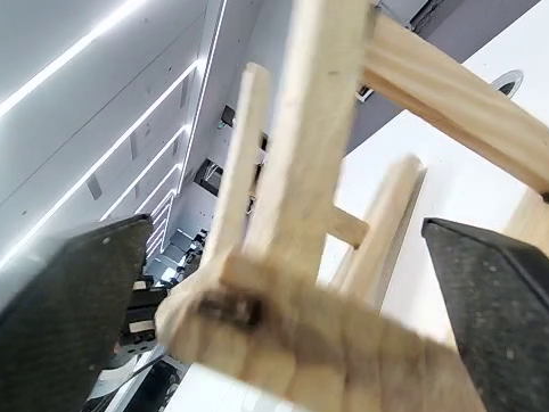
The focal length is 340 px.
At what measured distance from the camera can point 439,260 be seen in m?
0.09

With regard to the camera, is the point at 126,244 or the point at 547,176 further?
the point at 547,176

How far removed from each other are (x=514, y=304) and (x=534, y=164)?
116 millimetres

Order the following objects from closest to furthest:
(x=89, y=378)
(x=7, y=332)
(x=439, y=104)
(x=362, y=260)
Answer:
(x=7, y=332)
(x=89, y=378)
(x=439, y=104)
(x=362, y=260)

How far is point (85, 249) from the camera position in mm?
72

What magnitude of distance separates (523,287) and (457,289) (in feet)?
0.08

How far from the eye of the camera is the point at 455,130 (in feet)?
0.48

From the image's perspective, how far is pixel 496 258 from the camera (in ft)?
0.21

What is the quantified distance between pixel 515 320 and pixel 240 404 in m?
0.39

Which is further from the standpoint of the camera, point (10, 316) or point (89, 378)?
point (89, 378)

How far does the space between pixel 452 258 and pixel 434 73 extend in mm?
97

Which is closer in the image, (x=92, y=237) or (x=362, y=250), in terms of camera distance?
(x=92, y=237)

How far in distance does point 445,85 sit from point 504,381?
0.12 meters

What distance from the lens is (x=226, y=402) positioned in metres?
0.43

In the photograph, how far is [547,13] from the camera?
0.32 metres

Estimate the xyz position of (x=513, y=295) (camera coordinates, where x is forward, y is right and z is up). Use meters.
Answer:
(0.061, 0.044, -0.016)

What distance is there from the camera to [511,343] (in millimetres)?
62

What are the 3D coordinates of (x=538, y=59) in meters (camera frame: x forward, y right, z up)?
(0.283, 0.224, 0.125)

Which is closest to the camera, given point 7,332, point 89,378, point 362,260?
point 7,332

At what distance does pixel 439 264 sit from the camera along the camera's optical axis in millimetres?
88

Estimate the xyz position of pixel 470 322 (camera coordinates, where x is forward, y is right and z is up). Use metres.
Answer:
(0.075, 0.044, -0.026)

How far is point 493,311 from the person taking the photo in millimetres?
67

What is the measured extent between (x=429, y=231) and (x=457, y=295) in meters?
0.02
